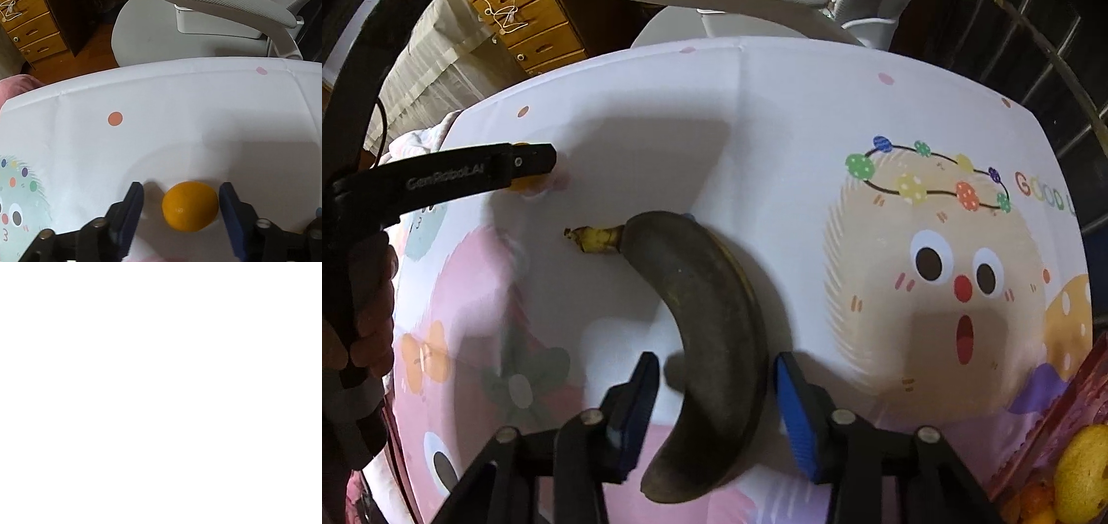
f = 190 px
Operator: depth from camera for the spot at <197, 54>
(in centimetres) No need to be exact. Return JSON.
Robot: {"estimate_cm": 42}
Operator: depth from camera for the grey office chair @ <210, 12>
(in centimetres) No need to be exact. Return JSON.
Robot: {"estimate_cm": 22}
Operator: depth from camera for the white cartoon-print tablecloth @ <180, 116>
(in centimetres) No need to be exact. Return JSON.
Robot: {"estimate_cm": 15}
